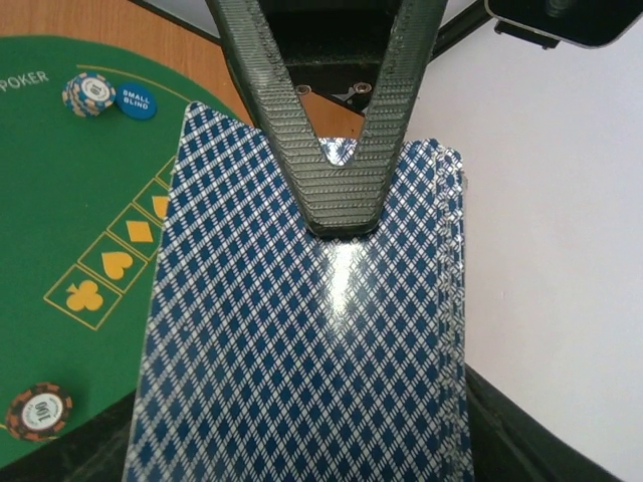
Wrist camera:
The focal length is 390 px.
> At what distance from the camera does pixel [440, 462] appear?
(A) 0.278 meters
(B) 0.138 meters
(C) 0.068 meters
(C) 0.068 meters
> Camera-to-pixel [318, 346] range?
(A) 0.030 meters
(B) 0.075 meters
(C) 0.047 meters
(B) 0.075 meters
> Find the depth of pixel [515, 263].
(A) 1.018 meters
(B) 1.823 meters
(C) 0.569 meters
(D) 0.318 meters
(C) 0.569 meters
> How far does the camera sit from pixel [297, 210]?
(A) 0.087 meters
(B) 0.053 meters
(A) 0.087 meters
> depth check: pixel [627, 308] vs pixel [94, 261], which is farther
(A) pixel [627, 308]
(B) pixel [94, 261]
(A) pixel [627, 308]
